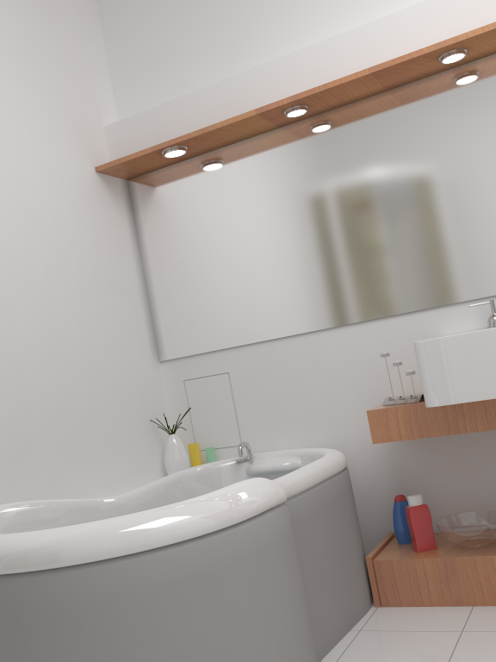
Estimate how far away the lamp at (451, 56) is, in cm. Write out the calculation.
Endpoints: (439, 61), (466, 50)
Real span ≈ 10.7 cm
Span in pixels = √((466 − 439)² + (61 − 50)²) = 29 px
Focal length ≈ 760 px
Distance from the camera = focal length × real span / span in pixels = 760 × 10.7 / 29 = 280.4 cm
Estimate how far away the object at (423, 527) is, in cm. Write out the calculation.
Endpoints: (413, 494), (425, 551)
Real span ≈ 21.1 cm
Span in pixels = √((425 − 413)² + (551 − 494)²) = 58 px
Distance from the camera = focal length × real span / span in pixels = 760 × 21.1 / 58 = 276.5 cm
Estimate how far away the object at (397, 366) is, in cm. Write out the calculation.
Endpoints: (388, 352), (388, 406)
Real span ≈ 19.9 cm
Span in pixels = 406 − 352 = 54 px
Distance from the camera = focal length × real span / span in pixels = 760 × 19.9 / 54 = 280.1 cm
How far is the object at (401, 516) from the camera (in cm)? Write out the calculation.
Endpoints: (398, 494), (403, 544)
Real span ≈ 19.3 cm
Span in pixels = √((403 − 398)² + (544 − 494)²) = 50 px
Distance from the camera = focal length × real span / span in pixels = 760 × 19.3 / 50 = 293.4 cm
